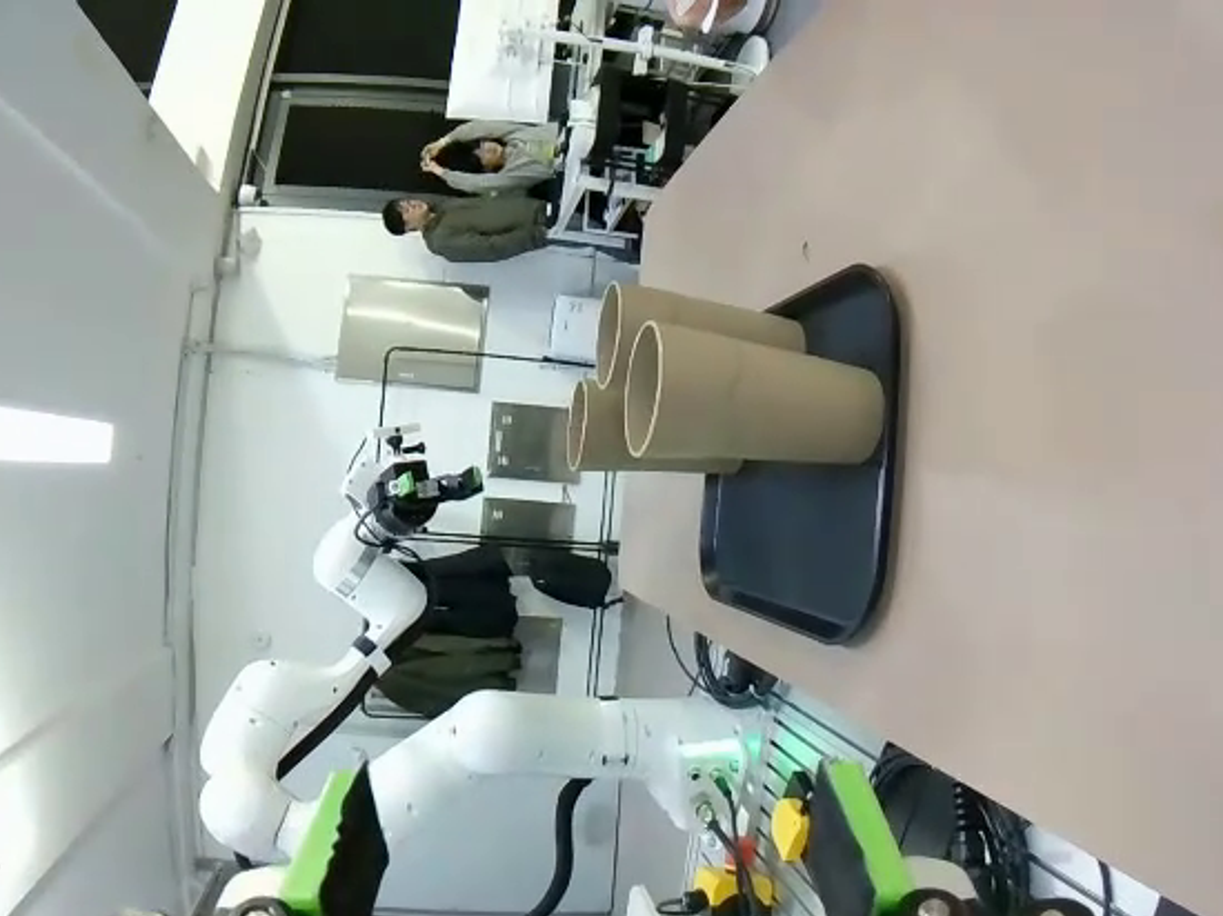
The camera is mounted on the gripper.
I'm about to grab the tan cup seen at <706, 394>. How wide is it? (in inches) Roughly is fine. 3
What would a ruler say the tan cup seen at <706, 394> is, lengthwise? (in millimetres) 171
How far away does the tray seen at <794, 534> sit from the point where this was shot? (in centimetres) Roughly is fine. 63
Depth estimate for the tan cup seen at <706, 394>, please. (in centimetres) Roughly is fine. 46
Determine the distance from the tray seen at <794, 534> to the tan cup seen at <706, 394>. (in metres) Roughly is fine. 0.21
